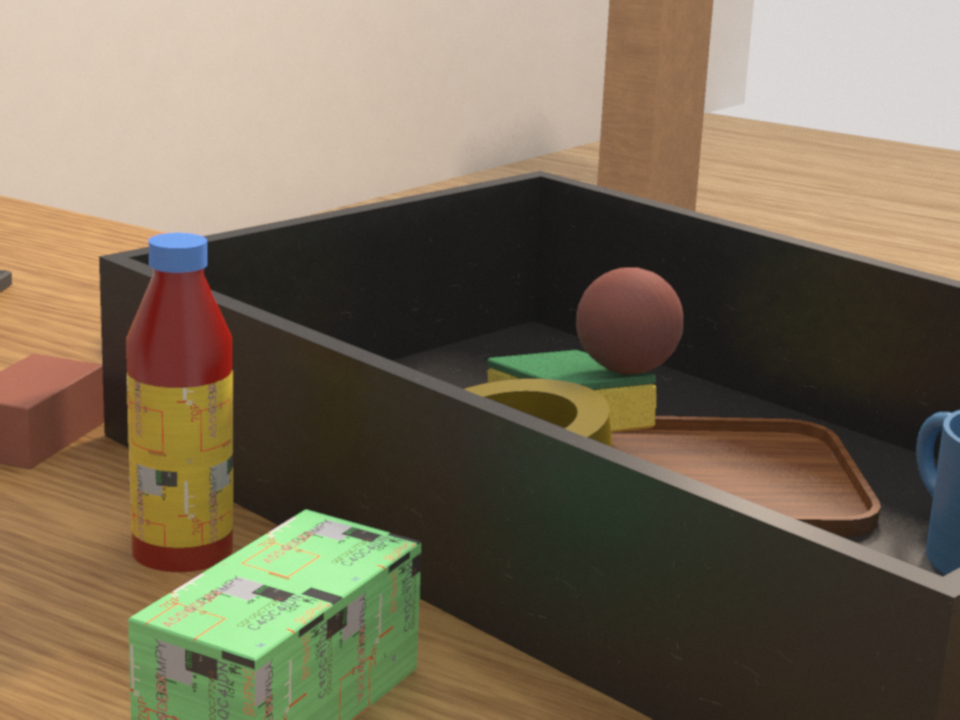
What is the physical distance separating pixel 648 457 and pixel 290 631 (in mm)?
416

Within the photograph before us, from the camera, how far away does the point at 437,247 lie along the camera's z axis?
1277mm

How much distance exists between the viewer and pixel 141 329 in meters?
0.91

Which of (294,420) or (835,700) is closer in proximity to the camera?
(835,700)

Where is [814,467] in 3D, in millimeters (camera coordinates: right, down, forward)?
(212, 68, 1108)

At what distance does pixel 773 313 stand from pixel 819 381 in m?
0.06

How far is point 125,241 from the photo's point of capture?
155.2 cm

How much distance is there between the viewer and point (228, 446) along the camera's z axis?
3.092ft

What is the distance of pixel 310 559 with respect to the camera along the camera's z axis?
31.90 inches

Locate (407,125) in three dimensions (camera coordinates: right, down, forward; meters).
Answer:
(-0.194, -0.628, 4.681)

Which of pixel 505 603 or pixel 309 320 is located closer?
pixel 505 603

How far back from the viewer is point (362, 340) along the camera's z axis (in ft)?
4.09

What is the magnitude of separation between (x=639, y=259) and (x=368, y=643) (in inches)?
21.47

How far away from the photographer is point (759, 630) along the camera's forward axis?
0.76 m

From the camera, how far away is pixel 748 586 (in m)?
0.76

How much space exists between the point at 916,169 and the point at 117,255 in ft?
14.65

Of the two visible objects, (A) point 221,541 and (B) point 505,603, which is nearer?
(B) point 505,603
